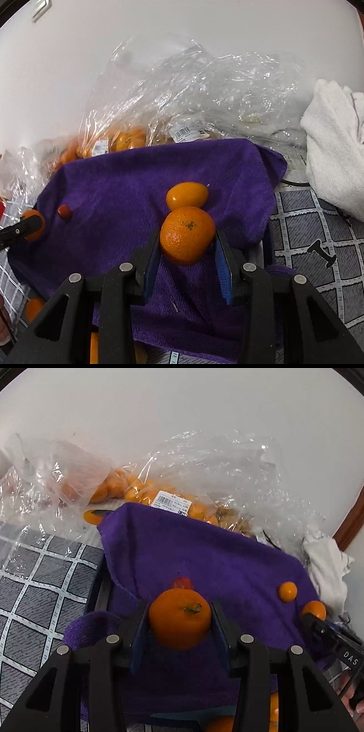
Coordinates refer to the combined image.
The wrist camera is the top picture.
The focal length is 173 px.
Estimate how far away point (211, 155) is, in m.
0.20
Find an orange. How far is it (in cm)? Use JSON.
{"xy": [187, 235], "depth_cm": 9.9}
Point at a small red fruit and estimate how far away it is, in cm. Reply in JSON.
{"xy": [64, 212], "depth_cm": 19.5}
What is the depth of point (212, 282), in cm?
11.8
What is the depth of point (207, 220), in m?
0.11
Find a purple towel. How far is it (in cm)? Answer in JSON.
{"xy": [128, 196], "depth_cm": 21.2}
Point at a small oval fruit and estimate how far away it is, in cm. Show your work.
Position in the image: (187, 195)
Endpoints: (165, 198), (208, 193)
Apparent size = √((208 - 165)² + (198 - 193)²) = 43 px
Real size ≈ 4.2 cm
Depth = focal length · real size / apparent size = 173 · 4.2 / 43 = 16.9 cm
